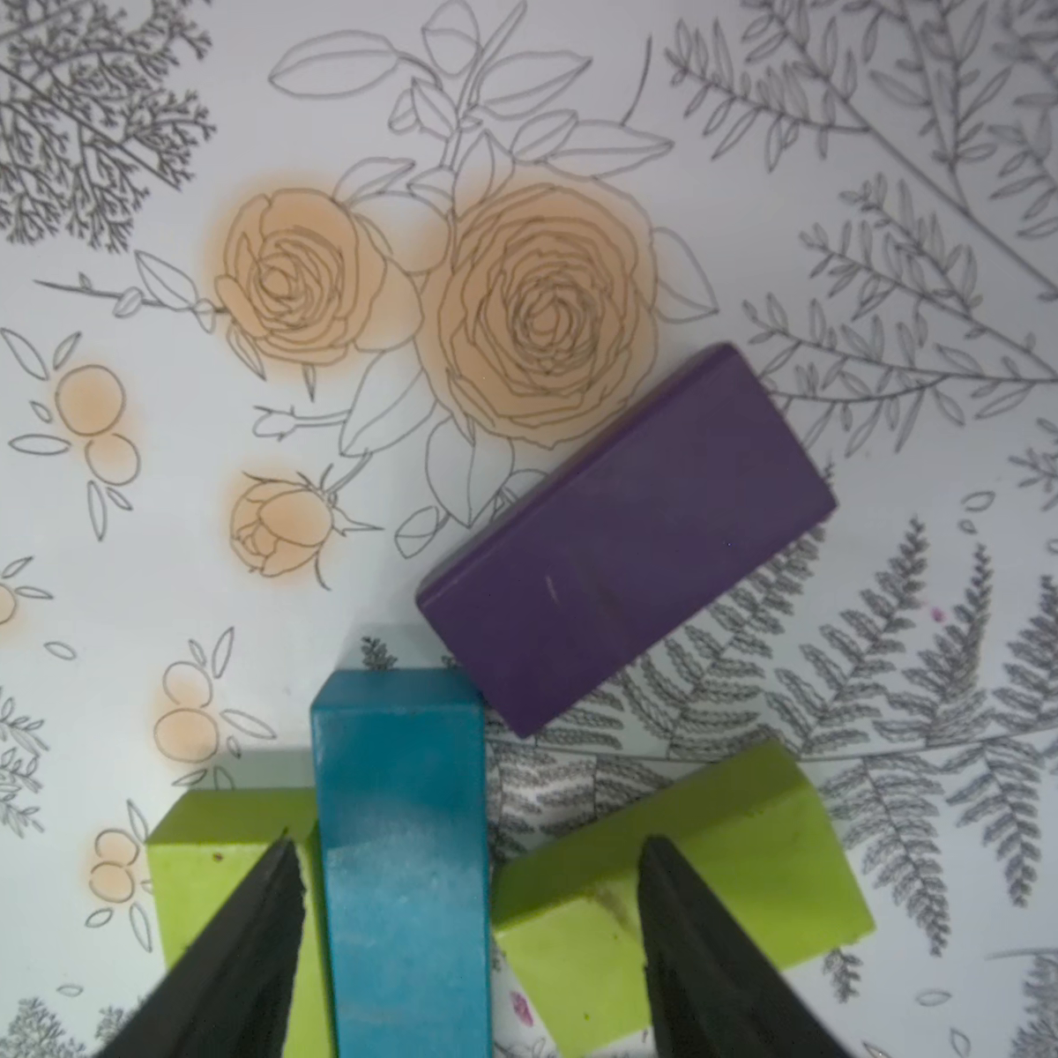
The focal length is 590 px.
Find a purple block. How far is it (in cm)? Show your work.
Position in the image: (691, 490)
Opposite edges: (458, 661), (783, 419)
Span in the image = √((783 - 458)² + (661 - 419)²) = 405 px
Actual span ≈ 6.0 cm
Distance from the camera = focal length · actual span / span in the image = 590 · 6.0 / 405 = 8.7 cm
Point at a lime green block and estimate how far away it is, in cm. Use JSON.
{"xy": [744, 817], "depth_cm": 10.0}
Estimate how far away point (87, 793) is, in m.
0.120
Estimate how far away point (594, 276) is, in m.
0.098
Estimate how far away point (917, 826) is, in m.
0.114
